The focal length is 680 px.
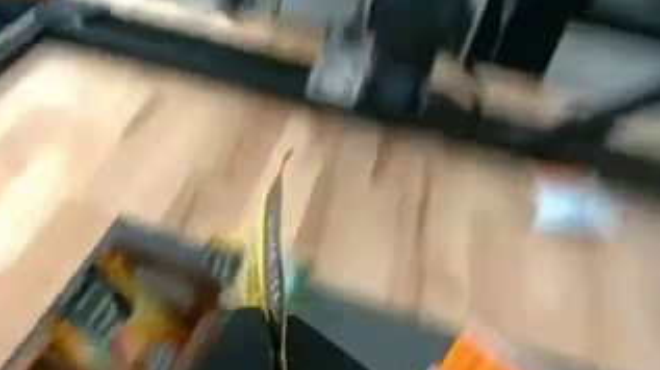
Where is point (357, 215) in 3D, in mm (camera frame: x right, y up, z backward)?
(19, -25, -559)

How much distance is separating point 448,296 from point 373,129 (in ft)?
0.72

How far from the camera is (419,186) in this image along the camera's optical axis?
61.3 centimetres

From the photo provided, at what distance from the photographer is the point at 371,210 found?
56.8 cm

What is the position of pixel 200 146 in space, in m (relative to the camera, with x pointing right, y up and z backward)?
(-0.115, 0.034, -0.589)

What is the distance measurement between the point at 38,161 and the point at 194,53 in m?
0.23

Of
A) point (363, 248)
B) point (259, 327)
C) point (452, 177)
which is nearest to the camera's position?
point (259, 327)

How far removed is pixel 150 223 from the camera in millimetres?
492

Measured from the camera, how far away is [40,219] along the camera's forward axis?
467 millimetres

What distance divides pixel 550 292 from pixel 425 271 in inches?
3.75

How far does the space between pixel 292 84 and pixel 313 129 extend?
60 millimetres

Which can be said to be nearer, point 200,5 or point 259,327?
point 259,327

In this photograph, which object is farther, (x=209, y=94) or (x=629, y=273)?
(x=209, y=94)

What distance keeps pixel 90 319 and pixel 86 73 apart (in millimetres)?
372

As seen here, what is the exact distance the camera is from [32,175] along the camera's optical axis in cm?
50.4

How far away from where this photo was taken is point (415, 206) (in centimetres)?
58.8

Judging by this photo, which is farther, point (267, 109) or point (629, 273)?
point (267, 109)

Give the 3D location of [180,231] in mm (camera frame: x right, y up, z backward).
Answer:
(-112, -35, -492)

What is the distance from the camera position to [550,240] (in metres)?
0.59

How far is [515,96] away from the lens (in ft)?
2.57

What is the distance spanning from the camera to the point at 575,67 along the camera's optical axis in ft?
3.32

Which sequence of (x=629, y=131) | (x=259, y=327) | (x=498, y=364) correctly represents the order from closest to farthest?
1. (x=259, y=327)
2. (x=498, y=364)
3. (x=629, y=131)

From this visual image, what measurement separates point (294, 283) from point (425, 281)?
10.2 centimetres
